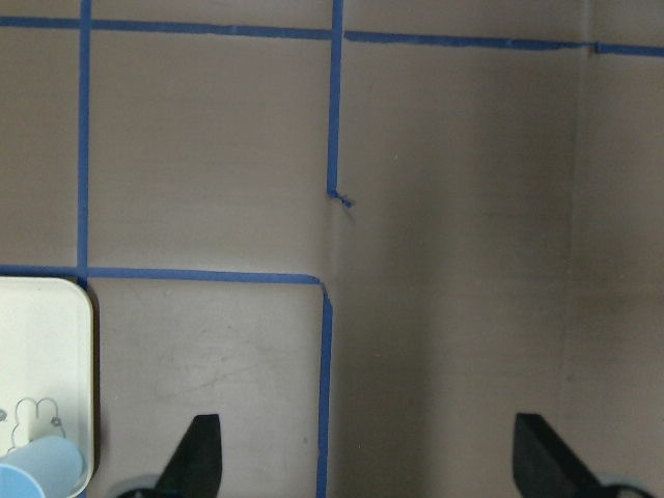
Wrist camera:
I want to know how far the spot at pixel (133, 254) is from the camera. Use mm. approx. 470 mm
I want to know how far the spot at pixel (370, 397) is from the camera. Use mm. approx. 482 mm
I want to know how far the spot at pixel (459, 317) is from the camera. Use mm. approx. 479 mm
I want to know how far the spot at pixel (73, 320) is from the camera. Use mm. approx. 470 mm
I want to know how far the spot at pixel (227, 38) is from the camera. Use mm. approx. 462 mm
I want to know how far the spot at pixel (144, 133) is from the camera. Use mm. approx. 465 mm
